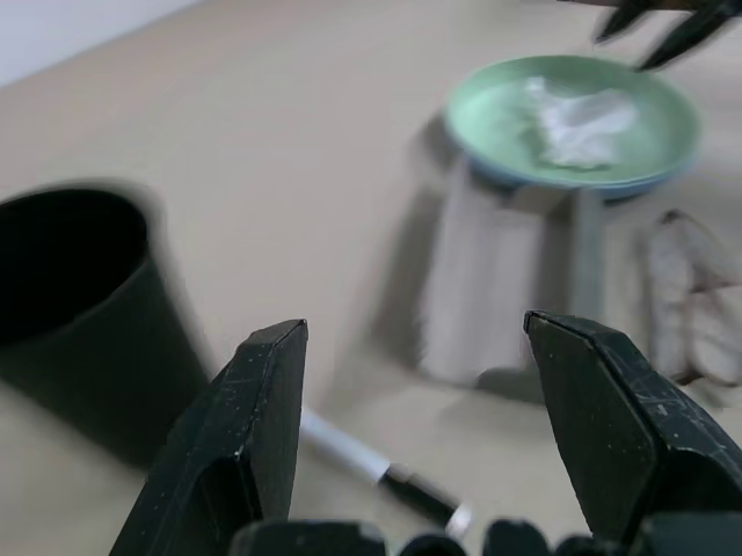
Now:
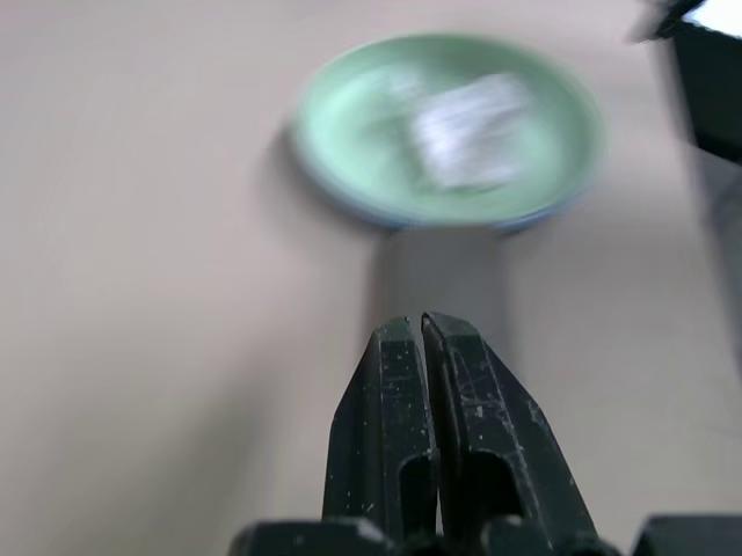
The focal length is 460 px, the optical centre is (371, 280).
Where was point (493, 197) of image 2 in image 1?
[598, 172]
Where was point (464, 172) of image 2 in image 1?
[576, 153]
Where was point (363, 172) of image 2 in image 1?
[494, 147]
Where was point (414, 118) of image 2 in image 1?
[538, 116]
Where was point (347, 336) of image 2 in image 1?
[472, 246]
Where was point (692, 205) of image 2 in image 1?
out of view
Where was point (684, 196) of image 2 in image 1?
out of view
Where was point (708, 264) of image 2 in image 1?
out of view
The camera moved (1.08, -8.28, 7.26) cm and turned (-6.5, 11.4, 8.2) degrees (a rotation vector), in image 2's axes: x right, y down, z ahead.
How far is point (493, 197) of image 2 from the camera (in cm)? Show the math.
Match in image 1: (598, 172)
Lens distortion: small
With the camera's turn undone = (598, 172) rotated by (6.5, -11.4, -8.2) degrees = (479, 101)
Disparity in y = 101 − 197 = -96 px
Pixels from centre = 101 − 280 = -179 px
Depth = (focal length × move down − pixels from centre × move ahead) / disparity = (460 × (-8.28) − (-179) × 7.26) / (-96) = (-3808.8 − (-1299.54)) / (-96) = -2509.26 / (-96) = 26.1 cm
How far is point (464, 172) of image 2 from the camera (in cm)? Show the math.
Match in image 1: (576, 153)
Lens distortion: small
With the camera's turn undone = (576, 153) rotated by (6.5, -11.4, -8.2) degrees = (457, 83)
Disparity in y = 83 − 172 = -89 px
Pixels from centre = 83 − 280 = -197 px
Depth = (focal length × move down − pixels from centre × move ahead) / disparity = (460 × (-8.28) − (-197) × 7.26) / (-89) = (-3808.8 − (-1430.22)) / (-89) = -2378.58 / (-89) = 26.7 cm
